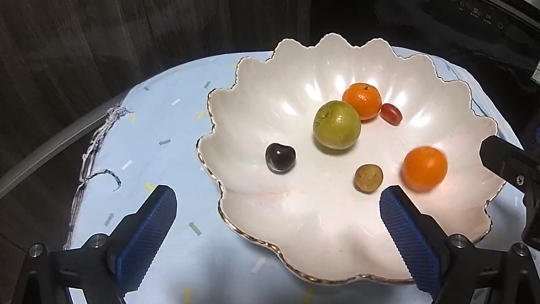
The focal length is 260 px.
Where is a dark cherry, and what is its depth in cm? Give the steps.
Pixel: (279, 157)
Edges: (265, 155), (295, 162)
Span in pixels = √((295 − 265)² + (162 − 155)²) = 31 px
Physical span ≈ 2.9 cm
Distance = focal length × physical span ÷ span in pixels = 260 × 2.9 ÷ 31 = 24.3 cm
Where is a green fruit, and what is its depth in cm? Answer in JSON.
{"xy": [337, 125], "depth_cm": 23.2}
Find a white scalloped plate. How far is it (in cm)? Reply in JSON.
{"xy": [281, 74], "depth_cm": 29.7}
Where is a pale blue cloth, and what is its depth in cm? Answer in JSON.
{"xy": [148, 132], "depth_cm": 28.8}
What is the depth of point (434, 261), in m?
0.06
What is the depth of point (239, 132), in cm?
24.8
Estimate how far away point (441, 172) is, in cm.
18.8
